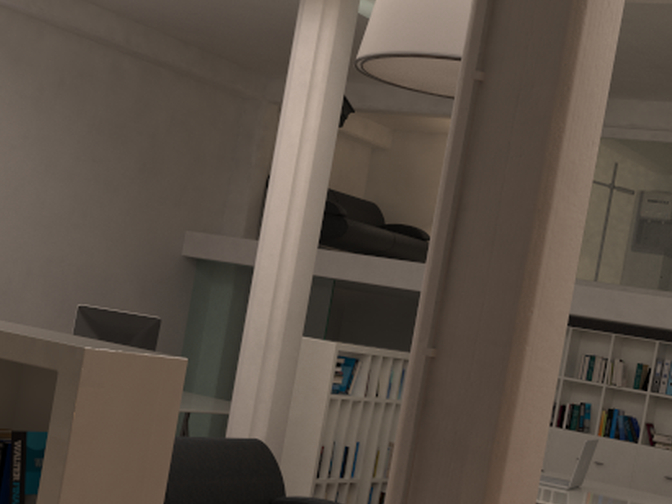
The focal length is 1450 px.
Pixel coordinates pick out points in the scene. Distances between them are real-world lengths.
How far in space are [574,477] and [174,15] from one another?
7.38m

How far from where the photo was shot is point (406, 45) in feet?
27.3

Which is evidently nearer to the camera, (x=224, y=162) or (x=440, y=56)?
(x=440, y=56)

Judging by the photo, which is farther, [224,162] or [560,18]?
[224,162]

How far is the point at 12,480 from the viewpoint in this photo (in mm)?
4346

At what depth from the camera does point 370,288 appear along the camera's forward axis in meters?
21.0

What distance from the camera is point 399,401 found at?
48.2 ft

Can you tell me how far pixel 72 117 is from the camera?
1769 centimetres

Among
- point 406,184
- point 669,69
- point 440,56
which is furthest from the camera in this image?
point 406,184

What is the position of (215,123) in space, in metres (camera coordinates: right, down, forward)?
(-1.70, -1.79, 20.35)

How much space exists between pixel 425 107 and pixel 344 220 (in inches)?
83.2

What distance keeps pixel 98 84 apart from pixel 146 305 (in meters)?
3.17

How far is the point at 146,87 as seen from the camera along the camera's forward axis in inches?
744

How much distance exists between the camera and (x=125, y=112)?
18576 mm

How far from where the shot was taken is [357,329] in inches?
947

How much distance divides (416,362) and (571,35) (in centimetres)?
120

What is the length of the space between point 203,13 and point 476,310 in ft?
40.7

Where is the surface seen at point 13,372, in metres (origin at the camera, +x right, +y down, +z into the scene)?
(-1.11, 0.41, 4.89)

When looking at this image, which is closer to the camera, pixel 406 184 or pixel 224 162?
pixel 224 162

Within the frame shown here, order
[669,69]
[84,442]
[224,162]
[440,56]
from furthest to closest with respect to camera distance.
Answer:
[224,162], [669,69], [440,56], [84,442]

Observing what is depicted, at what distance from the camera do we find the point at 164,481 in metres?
4.67

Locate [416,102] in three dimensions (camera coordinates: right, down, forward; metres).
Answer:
(1.04, -1.97, 19.56)

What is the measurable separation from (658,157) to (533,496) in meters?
13.5
